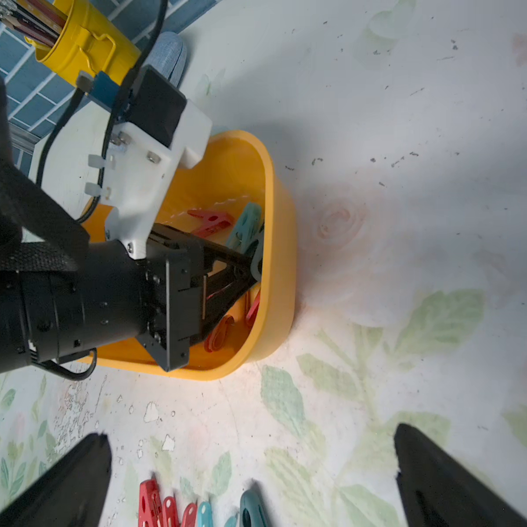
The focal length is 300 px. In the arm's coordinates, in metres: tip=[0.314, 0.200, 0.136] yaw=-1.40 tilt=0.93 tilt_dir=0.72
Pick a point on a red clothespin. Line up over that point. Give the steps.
Red clothespin: pixel (218, 220)
Spot straight below the gripper: (355, 406)
Error right in the picture ≈ -0.109 m
Error up in the picture ≈ 0.147 m
Picture right, in the arm's axes = (cos(yaw), sin(yaw)) = (cos(-1.40), sin(-1.40)) = (0.170, -0.985)
Picture up, in the arm's axes = (-sin(yaw), cos(yaw)) = (0.985, 0.170)
Move = error right · picture right + error up · picture up = -0.109 · (0.170, -0.985) + 0.147 · (0.985, 0.170) = (0.126, 0.132) m
Target = tip + move = (0.314, 0.200) + (0.126, 0.132) = (0.440, 0.332) m
Length of the move = √(0.126² + 0.132²) = 0.182 m
Lined up already (within 0.02 m)? 0.182 ≥ 0.02, so no
